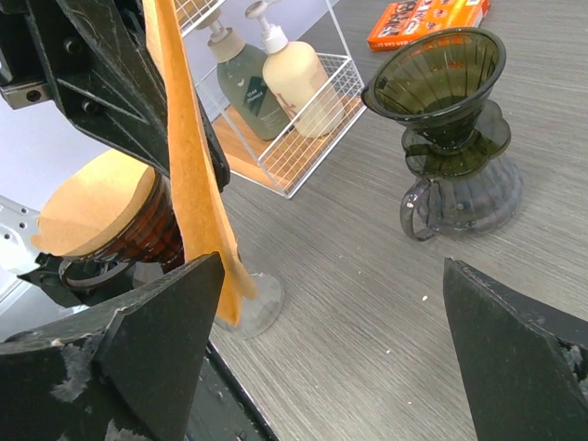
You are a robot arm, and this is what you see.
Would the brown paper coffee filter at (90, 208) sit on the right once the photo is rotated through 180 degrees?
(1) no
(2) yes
2
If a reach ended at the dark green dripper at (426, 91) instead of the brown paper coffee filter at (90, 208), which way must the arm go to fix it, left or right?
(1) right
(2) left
2
